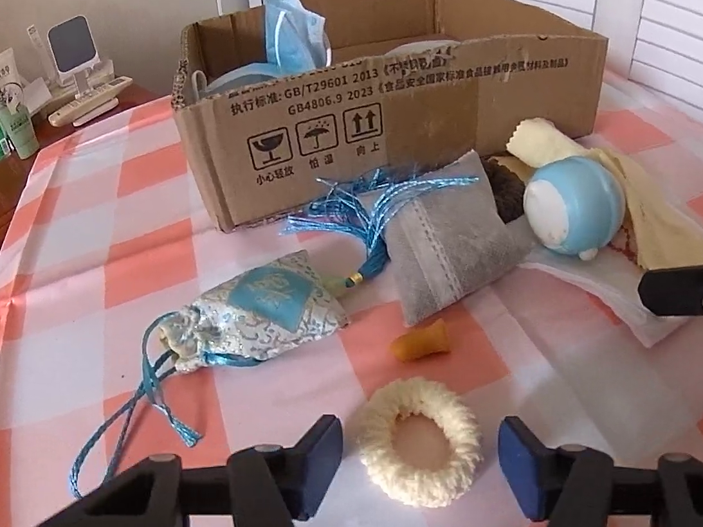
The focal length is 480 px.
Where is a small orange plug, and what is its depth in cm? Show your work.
Position in the image: (421, 342)
Edges: (390, 349), (448, 334)
Apparent span = sqrt((448 - 390)**2 + (349 - 334)**2) = 60 px
Actual span ~ 2.3 cm
Distance = focal length * actual span / apparent span = 480 * 2.3 / 60 = 18.4 cm
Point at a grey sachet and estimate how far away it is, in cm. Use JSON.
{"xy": [453, 261], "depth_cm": 19.6}
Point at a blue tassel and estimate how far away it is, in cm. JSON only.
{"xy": [363, 206], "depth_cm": 23.5}
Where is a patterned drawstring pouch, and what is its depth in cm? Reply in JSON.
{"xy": [264, 309], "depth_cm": 17.7}
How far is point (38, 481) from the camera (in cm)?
14.1
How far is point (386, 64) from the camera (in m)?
0.206
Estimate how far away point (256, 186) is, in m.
0.223
